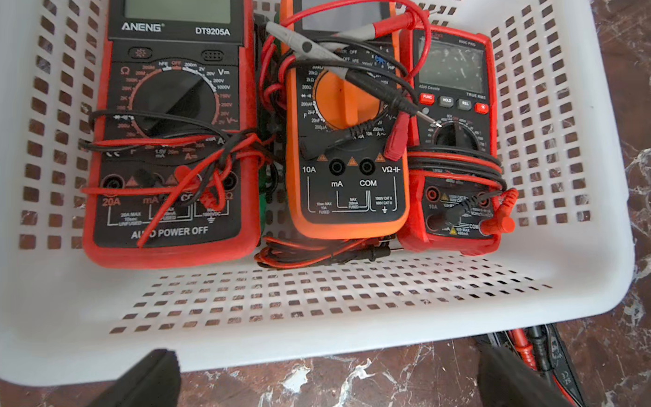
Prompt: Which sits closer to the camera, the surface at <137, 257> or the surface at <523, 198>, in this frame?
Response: The surface at <137, 257> is nearer.

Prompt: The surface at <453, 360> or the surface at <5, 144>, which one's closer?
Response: the surface at <5, 144>

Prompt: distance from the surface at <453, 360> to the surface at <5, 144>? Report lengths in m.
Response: My estimate is 0.322 m.

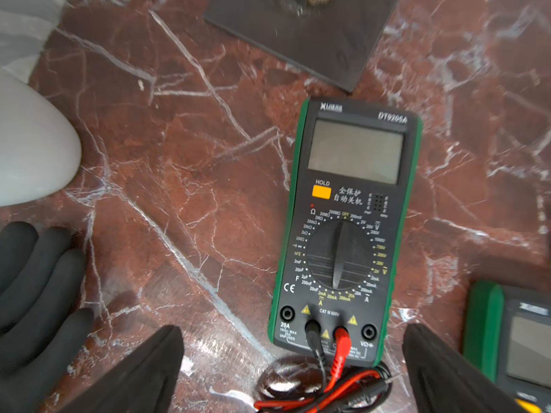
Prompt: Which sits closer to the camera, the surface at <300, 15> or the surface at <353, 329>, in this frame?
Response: The surface at <353, 329> is nearer.

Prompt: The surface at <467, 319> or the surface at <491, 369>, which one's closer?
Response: the surface at <491, 369>

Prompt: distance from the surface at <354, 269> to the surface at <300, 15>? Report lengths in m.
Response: My estimate is 0.195 m.

